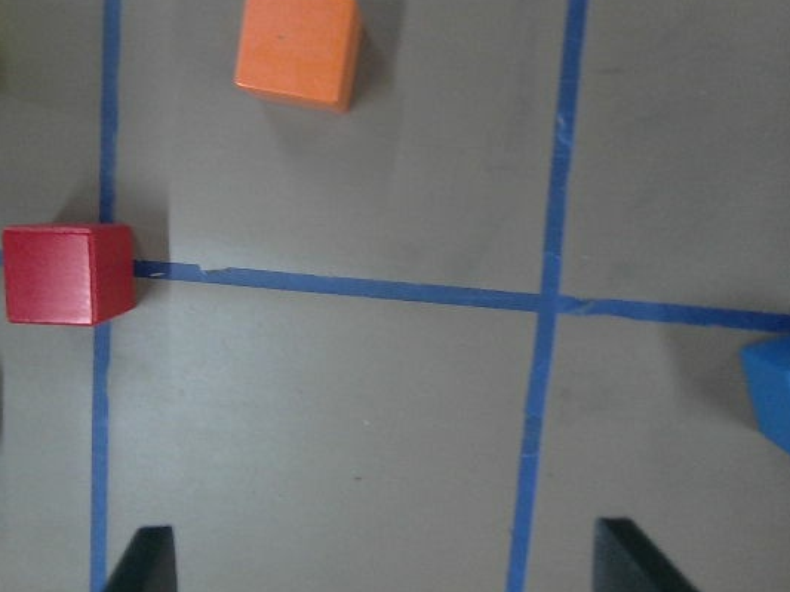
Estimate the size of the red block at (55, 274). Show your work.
Real size ≈ 6.1 cm
Endpoints: (5, 274), (132, 274)
Size in the image = 132 − 5 = 127 px
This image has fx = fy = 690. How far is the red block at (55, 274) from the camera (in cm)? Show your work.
Distance from the camera = focal length × real size ÷ size in the image = 690 × 6.1 ÷ 127 = 33.1 cm
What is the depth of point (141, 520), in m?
0.391
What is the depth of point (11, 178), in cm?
37.7
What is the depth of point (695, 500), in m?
0.352
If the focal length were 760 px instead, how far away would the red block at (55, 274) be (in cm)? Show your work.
Distance from the camera = focal length × real size ÷ size in the image = 760 × 6.1 ÷ 127 = 36.5 cm
